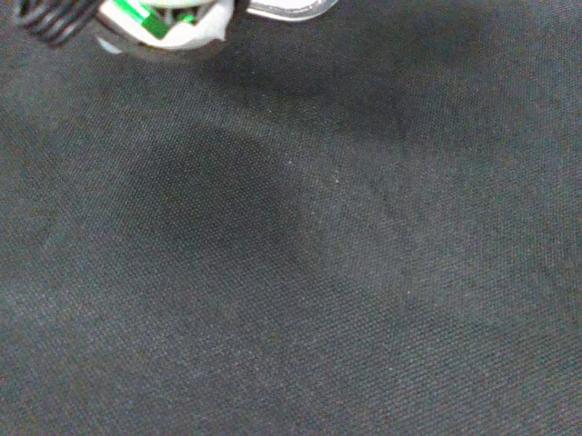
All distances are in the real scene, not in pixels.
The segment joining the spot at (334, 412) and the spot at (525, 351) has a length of 4.1 cm.
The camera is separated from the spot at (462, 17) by 15.7 cm.
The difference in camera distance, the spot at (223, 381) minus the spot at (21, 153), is -2.1 cm.
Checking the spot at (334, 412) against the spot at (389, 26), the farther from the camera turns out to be the spot at (389, 26).
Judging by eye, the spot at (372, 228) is 12.5 cm from the camera.
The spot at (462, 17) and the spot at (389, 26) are 2.1 cm apart.
